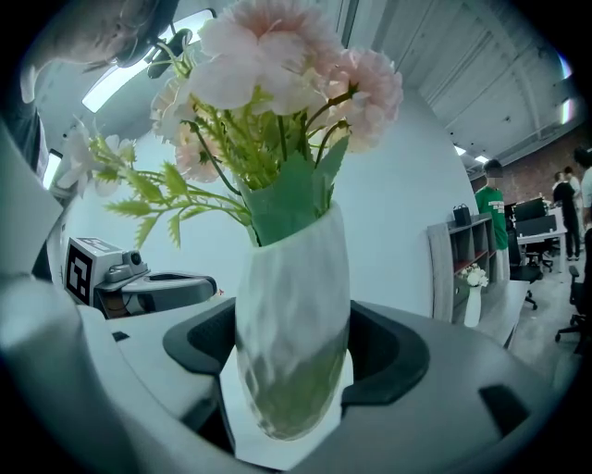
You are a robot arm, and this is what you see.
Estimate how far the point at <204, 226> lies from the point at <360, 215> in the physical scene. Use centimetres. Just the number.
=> 78
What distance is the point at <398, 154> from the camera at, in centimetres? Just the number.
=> 71
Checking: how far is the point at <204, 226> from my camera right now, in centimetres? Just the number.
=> 63
